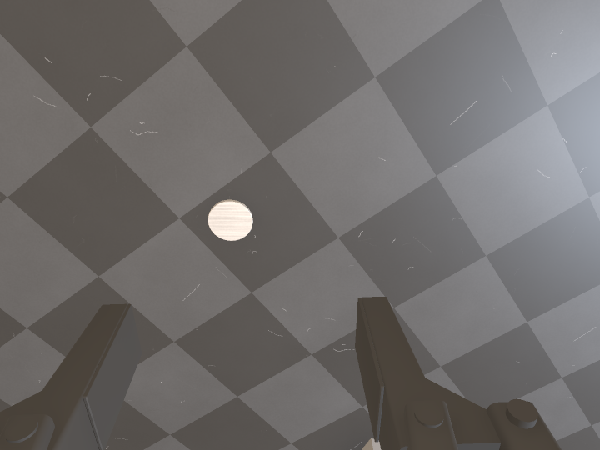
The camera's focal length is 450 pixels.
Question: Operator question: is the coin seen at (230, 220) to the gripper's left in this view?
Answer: Yes.

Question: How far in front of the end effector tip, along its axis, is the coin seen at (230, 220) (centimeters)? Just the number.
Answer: 9.9

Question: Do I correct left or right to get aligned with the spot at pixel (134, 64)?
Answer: left

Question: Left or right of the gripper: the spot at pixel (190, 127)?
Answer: left

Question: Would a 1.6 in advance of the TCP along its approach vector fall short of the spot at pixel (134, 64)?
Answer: Yes.

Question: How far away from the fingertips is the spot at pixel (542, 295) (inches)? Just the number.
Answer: 7.4

